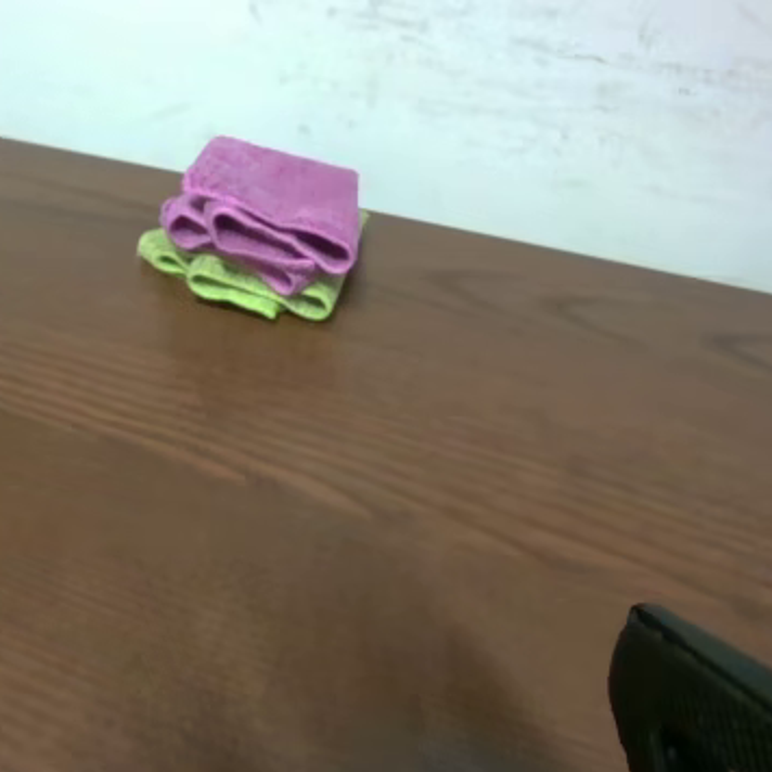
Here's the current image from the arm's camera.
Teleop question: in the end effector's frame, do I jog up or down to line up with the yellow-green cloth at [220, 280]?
It's down.

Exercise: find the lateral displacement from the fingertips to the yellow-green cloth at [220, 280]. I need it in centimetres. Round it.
That's 4 centimetres to the left.

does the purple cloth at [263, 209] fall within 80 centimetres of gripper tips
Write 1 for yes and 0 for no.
1

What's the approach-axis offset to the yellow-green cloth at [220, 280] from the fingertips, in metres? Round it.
The yellow-green cloth at [220, 280] is 0.36 metres ahead.

